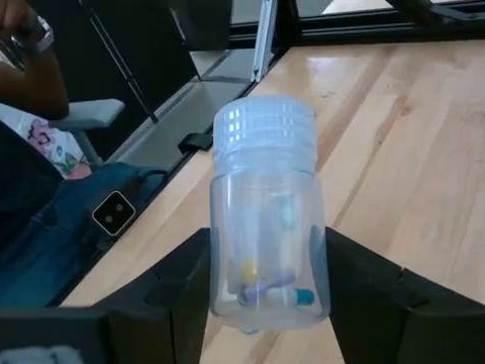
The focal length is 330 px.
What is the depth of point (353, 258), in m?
0.079
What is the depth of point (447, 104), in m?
0.357
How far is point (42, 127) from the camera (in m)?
1.644
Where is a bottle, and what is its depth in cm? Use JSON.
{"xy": [271, 294], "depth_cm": 8.1}
